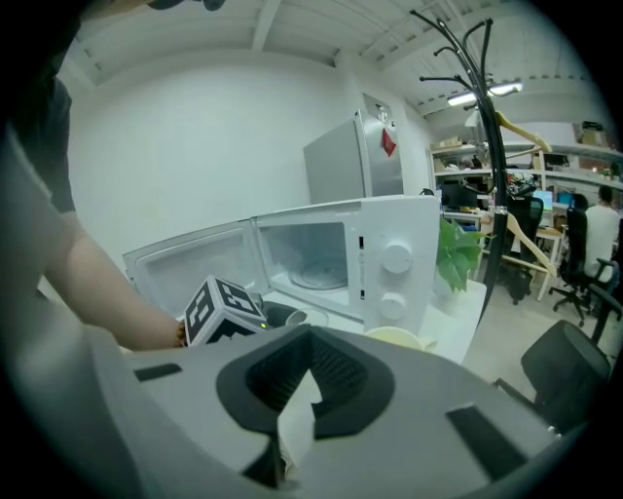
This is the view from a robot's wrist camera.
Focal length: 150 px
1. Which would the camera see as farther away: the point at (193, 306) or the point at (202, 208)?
point at (202, 208)
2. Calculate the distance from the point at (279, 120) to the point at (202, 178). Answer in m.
0.742
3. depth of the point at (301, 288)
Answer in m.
0.386
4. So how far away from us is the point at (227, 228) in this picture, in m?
0.359
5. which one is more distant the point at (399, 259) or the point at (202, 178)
point at (202, 178)
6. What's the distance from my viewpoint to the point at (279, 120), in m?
0.936
